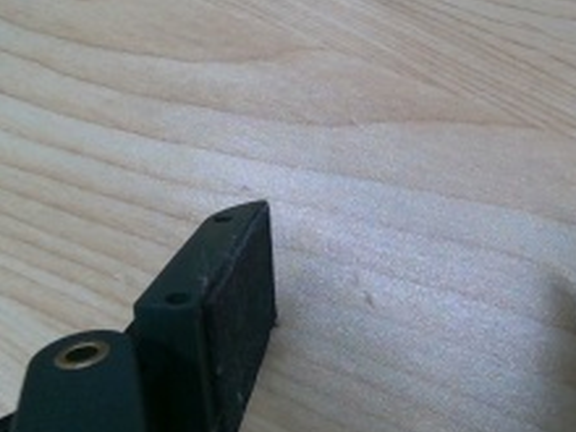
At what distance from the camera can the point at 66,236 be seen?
4.97 inches

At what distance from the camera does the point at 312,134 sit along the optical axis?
13.1 cm

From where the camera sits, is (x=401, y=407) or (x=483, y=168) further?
(x=483, y=168)

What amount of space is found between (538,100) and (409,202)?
42 mm

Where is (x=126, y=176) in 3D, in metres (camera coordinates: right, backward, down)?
(-0.034, -0.132, -0.009)

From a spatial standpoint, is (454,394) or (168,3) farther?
(168,3)

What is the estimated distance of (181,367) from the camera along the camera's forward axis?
67 millimetres

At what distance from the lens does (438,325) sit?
0.104m

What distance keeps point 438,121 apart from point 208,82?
0.056 meters

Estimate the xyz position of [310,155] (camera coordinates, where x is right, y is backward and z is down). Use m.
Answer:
(0.005, -0.128, -0.013)

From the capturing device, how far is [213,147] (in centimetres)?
13.3

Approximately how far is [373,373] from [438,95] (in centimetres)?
6.8

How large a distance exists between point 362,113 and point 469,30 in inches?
1.52

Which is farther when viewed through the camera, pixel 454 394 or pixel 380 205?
pixel 380 205

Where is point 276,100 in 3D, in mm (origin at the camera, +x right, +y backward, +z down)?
(-2, -137, -27)

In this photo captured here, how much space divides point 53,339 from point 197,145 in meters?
0.049

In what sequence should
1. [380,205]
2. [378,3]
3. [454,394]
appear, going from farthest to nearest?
[378,3], [380,205], [454,394]

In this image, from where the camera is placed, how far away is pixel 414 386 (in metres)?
0.099

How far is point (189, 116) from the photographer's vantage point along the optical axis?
5.44 inches

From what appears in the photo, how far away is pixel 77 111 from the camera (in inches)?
5.64

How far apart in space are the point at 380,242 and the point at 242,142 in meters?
0.040

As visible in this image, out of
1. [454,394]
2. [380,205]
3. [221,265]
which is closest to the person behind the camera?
[221,265]

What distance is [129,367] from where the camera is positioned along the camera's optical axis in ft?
0.208
